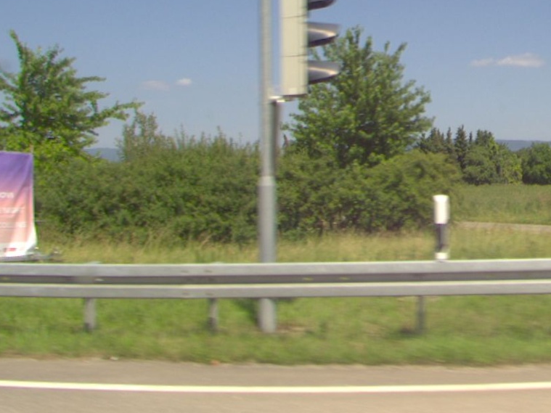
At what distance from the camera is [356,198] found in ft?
64.8

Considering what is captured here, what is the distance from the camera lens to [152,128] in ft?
109

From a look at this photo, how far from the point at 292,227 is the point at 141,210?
4101mm

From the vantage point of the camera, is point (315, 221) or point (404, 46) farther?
point (404, 46)

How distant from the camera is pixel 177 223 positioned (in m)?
20.0

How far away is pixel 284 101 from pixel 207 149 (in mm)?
15105

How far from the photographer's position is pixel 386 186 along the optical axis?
19688 mm

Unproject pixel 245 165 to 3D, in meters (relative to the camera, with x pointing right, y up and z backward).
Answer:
(-0.77, 1.10, -20.75)

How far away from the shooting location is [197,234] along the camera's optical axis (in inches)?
791

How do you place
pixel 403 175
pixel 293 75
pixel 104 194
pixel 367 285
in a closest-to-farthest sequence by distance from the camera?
pixel 367 285, pixel 293 75, pixel 403 175, pixel 104 194

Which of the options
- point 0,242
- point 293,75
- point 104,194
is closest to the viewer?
point 293,75

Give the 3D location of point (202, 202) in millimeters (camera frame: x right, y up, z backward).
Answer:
(-1908, 121, -20733)

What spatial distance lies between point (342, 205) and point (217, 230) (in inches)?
134

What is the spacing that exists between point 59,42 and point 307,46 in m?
18.0

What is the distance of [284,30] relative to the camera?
708 centimetres

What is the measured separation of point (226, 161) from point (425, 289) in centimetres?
1485

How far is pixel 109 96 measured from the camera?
25.2 meters

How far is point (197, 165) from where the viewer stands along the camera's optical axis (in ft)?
68.3

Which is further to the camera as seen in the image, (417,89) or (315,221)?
(417,89)

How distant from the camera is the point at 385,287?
6371 millimetres

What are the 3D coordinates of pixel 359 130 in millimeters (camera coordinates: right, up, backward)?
(2698, 2349, -22949)

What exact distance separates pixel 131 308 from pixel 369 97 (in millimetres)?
13395

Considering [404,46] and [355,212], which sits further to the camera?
[404,46]
